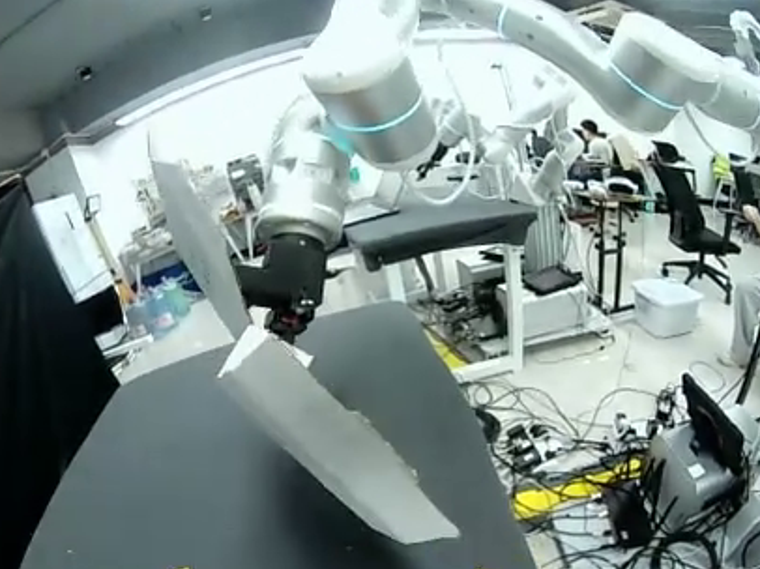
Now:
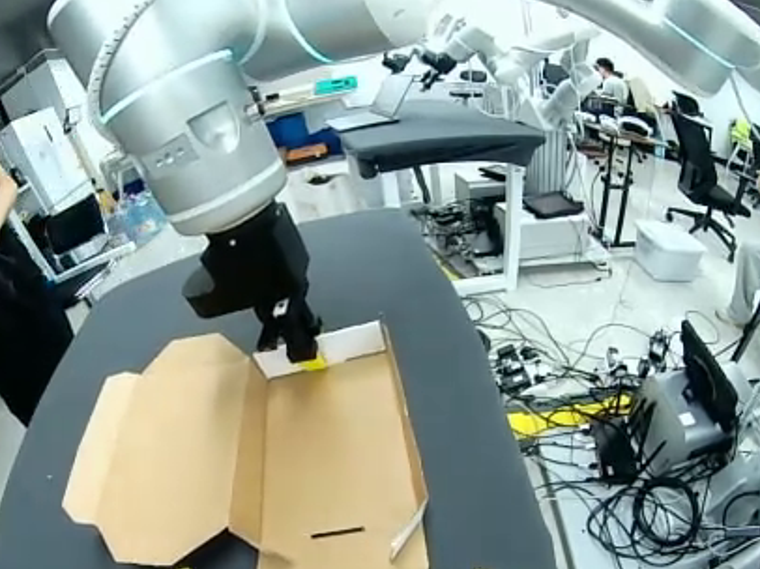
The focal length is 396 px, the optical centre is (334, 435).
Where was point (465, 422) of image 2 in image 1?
[464, 497]
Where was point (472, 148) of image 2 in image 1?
[470, 232]
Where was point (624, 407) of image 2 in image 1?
[634, 470]
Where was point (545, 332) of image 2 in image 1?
[554, 407]
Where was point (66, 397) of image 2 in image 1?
[88, 479]
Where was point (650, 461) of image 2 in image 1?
[664, 518]
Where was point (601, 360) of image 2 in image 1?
[610, 427]
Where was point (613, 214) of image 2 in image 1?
[610, 279]
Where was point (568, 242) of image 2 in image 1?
[569, 315]
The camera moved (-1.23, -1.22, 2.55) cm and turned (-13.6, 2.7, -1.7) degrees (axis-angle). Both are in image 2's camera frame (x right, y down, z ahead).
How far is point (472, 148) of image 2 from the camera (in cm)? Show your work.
Match in image 1: (470, 232)
Lens distortion: too large to triangulate
Depth by eye ≈ 101.2 cm
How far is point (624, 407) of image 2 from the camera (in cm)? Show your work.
Match in image 1: (634, 470)
Lens distortion: too large to triangulate
Depth by eye ≈ 100.9 cm
